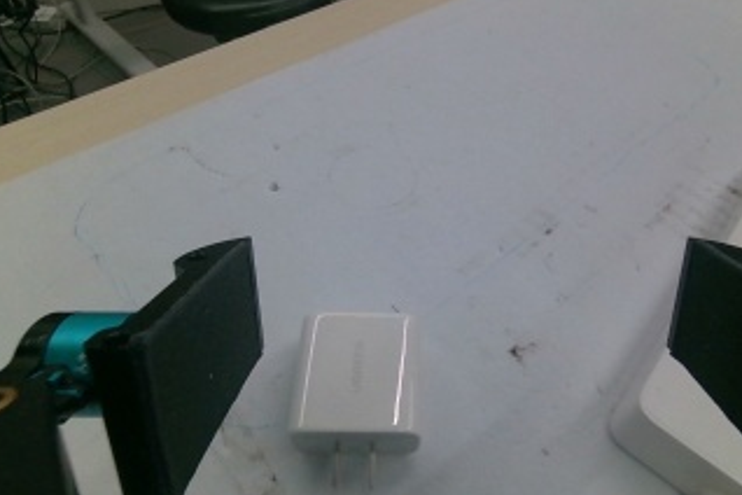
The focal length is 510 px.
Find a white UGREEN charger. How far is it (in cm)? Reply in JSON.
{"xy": [353, 416], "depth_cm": 17.7}
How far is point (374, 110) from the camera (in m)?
0.325
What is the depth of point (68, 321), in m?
0.075
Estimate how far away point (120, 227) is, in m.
0.257
